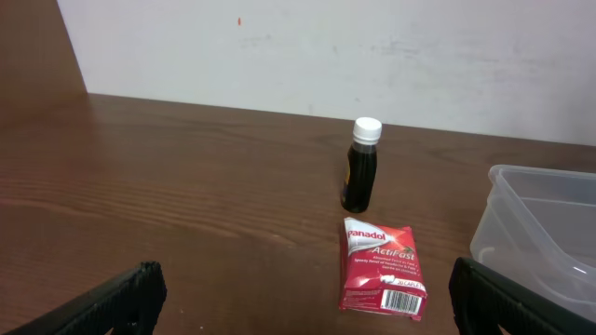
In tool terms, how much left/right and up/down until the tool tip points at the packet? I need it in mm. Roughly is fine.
right 70 and down 127
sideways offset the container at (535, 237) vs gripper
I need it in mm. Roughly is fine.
right 175
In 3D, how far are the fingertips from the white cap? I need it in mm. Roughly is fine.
248
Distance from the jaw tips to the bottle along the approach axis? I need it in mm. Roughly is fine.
232
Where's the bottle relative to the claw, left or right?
right
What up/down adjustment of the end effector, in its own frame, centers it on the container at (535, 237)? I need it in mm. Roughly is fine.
down 72
